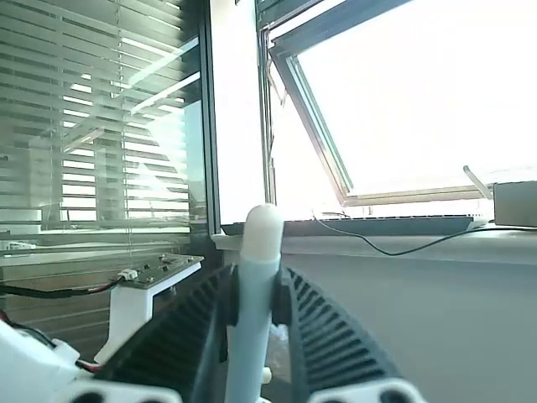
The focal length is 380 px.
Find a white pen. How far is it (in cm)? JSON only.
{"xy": [256, 277], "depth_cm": 12.0}
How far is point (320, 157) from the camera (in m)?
1.042
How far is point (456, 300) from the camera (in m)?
0.472
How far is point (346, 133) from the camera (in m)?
0.995
